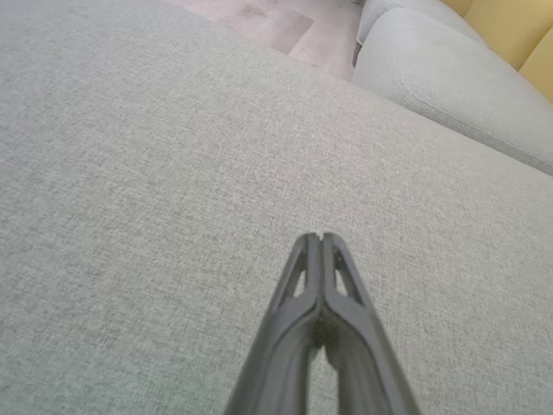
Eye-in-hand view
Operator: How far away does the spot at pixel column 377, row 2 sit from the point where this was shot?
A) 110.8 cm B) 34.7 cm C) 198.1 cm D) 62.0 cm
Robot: C
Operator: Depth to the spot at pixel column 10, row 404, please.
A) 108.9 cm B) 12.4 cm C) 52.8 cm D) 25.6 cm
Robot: B
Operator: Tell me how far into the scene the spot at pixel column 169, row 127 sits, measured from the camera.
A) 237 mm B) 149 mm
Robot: A
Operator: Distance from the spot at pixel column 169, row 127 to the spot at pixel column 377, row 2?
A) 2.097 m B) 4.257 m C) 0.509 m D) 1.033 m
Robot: A
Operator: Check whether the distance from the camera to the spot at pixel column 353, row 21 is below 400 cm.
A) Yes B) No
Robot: A
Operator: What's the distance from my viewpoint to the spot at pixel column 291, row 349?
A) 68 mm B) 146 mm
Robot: A
